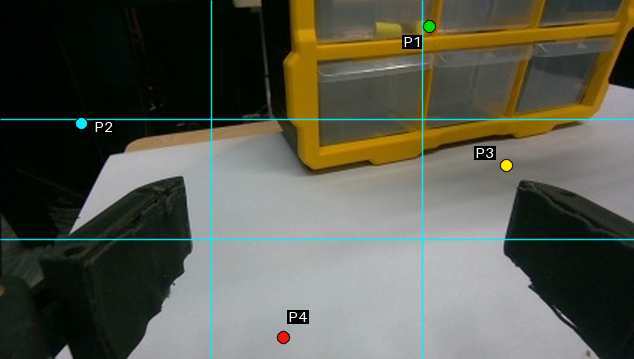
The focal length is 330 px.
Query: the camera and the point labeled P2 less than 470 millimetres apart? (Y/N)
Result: N
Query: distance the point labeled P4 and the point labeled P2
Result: I get 1170 millimetres.
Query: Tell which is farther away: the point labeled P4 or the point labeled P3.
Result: My answer is the point labeled P3.
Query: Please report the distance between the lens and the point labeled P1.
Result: 299 millimetres from the camera.
